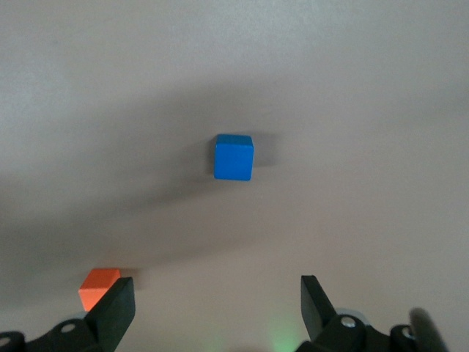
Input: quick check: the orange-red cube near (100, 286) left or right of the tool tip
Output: That's left.
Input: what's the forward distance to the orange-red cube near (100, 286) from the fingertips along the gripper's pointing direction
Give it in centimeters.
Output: 28.3 cm from the fingertips.
